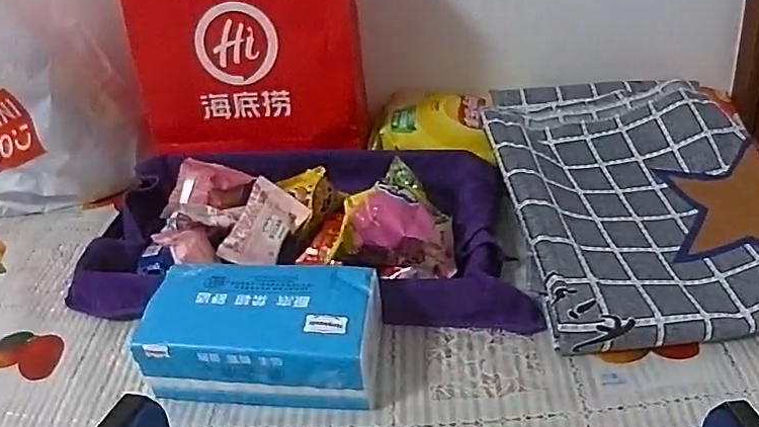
Q1. How wide do my fingers need to spread to hold the blue tissue pack @ (279, 336), in cm?
A1. approximately 9.2 cm

Q2. So how far away from us is the blue tissue pack @ (279, 336) in this picture, in cm?
A2. approximately 36.7 cm

Q3. Is the purple cloth tray @ (105, 285) farther from the camera than the red paper bag @ (240, 7), or is it the other way around?
A3. the red paper bag

